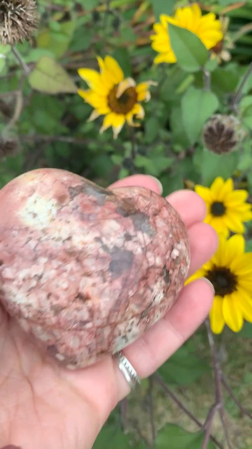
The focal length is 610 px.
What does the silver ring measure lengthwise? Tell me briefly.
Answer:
Judging from the image, the silver ring is about 2.1 cm long.
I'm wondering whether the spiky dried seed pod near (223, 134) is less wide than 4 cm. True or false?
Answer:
True
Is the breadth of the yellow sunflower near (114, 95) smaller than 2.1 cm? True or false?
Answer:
False
